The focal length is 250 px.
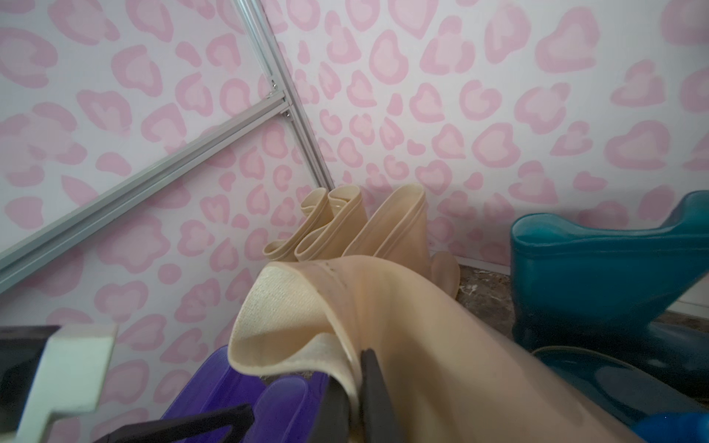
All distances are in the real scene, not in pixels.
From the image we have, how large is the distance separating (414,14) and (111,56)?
429 mm

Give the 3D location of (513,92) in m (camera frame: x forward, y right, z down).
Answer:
(0.349, 0.228, -0.172)

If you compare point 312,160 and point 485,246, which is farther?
point 312,160

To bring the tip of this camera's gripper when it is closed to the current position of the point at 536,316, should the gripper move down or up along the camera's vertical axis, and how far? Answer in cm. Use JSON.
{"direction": "down", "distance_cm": 5.6}

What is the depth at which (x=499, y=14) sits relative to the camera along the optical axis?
1.016 feet

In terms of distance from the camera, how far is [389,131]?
19.30 inches

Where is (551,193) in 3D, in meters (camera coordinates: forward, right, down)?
(0.400, 0.323, -0.044)

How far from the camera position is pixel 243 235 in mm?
532

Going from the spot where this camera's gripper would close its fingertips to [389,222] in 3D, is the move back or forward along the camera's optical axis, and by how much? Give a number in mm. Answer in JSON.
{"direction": "forward", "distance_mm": 228}

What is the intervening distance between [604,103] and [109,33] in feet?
2.15

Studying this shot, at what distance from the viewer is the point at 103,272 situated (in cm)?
36.7

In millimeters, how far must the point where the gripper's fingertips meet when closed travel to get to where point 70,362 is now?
111

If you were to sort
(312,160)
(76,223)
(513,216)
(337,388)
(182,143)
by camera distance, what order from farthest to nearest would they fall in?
(312,160)
(513,216)
(182,143)
(76,223)
(337,388)

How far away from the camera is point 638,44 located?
0.27 meters

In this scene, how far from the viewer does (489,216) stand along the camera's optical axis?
483 millimetres

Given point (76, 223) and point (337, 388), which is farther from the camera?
point (76, 223)

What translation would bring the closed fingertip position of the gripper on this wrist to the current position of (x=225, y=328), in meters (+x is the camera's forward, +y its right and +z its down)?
(0.433, -0.270, 0.161)

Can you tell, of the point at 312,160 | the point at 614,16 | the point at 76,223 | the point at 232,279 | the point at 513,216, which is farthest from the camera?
the point at 312,160

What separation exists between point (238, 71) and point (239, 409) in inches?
20.32

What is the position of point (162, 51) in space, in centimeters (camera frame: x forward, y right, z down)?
(38.5, -29.5, -24.9)

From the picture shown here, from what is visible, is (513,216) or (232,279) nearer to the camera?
(513,216)

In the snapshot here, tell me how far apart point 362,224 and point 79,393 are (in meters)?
0.32

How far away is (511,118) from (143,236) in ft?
1.96

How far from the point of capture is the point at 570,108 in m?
0.33

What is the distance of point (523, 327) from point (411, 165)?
319 millimetres

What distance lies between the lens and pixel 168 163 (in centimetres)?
37.9

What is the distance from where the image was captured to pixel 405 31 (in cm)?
37.3
